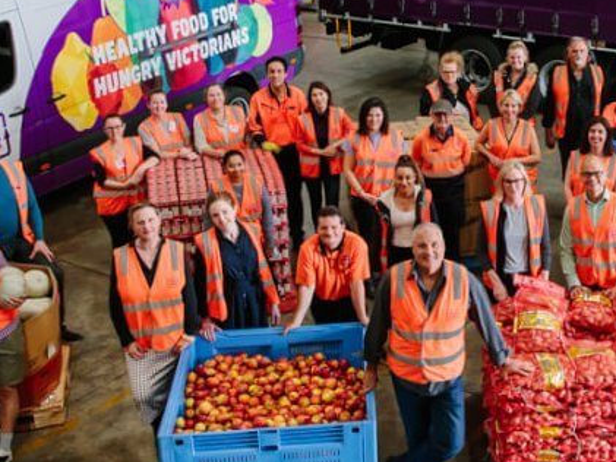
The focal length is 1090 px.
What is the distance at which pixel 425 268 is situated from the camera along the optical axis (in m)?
5.57

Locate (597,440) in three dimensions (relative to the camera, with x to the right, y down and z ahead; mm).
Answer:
(1556, 1133, 5775)

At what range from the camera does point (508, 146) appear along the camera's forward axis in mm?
8289

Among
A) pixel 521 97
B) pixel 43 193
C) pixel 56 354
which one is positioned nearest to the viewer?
pixel 56 354

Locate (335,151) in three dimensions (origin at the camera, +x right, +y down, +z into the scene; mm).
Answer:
(229, -646, 8852)

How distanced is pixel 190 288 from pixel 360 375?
1097mm

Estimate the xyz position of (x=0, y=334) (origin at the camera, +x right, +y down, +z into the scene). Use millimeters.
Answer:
(-1808, 608, 6810)

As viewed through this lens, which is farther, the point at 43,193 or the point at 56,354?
the point at 43,193

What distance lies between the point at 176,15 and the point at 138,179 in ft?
10.8

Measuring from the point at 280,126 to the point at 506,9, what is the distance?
4.53 m

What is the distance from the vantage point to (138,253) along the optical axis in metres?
6.22

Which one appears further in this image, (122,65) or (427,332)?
(122,65)

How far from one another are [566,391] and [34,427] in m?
3.59

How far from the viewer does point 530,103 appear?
9.03m

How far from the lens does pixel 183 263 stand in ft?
20.7

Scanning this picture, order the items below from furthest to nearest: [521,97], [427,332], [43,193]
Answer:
[43,193], [521,97], [427,332]

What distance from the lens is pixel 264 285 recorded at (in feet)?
22.4

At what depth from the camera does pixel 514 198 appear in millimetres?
6693

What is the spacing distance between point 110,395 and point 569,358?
3.37 meters

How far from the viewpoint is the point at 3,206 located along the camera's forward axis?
309 inches

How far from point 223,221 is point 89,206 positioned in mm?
5173

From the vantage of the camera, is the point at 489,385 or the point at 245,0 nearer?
the point at 489,385

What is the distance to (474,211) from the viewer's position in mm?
8698
